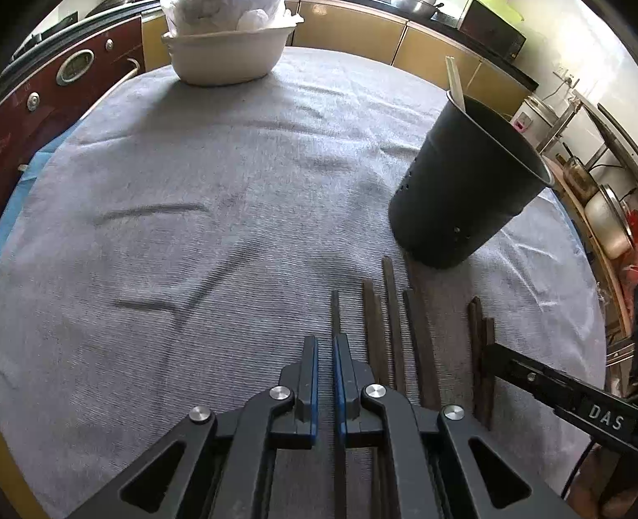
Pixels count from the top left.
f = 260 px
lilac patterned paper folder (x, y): Lilac patterned paper folder not found
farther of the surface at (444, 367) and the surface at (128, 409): The surface at (444, 367)
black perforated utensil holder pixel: (467, 187)
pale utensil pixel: (456, 83)
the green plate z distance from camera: Green plate not found
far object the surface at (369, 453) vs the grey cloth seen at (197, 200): The grey cloth seen at (197, 200)
